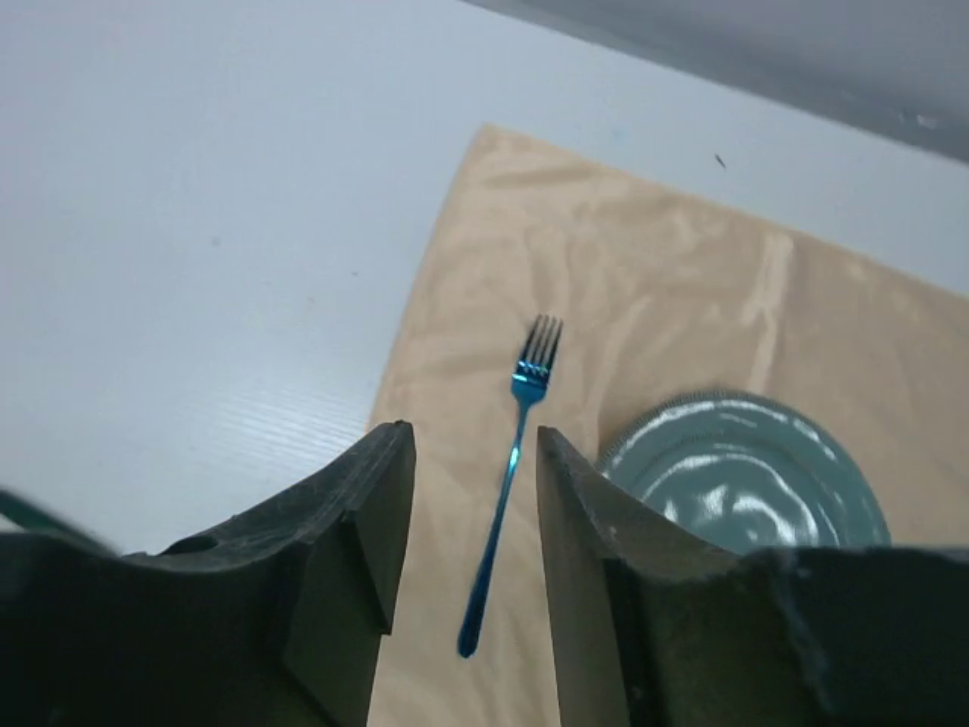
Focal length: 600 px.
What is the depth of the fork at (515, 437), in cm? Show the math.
Real size ≈ 21.9 cm
Endpoints: (461, 655), (546, 316)
Size in pixels = √((546 − 461)² + (655 − 316)²) = 349 px
Distance = focal length × real size / size in pixels = 600 × 21.9 / 349 = 37.7 cm
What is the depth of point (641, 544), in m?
0.07
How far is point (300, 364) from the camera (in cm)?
37.3
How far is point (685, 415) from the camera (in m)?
0.38
